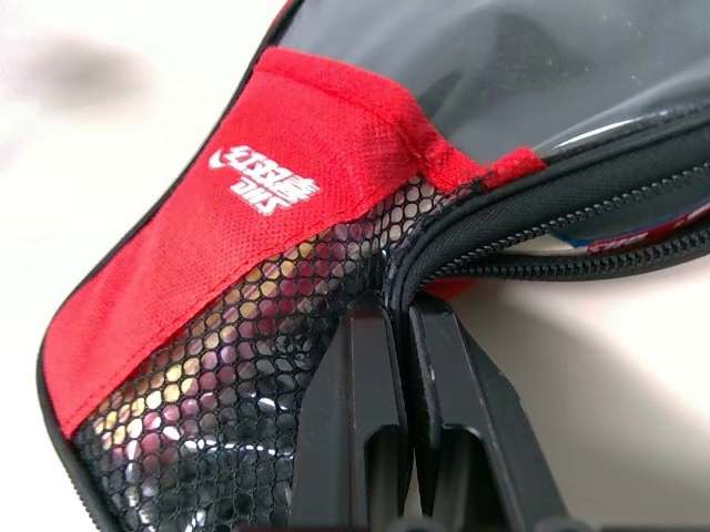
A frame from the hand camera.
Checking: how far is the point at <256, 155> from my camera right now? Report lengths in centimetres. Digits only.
11.2
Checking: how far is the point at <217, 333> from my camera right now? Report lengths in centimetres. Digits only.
9.7
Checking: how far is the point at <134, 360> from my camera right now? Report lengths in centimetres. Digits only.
10.1
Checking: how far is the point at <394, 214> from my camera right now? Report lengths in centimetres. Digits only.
9.8
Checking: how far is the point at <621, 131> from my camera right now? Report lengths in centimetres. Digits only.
8.3
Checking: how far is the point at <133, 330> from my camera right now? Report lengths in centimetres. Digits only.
10.5
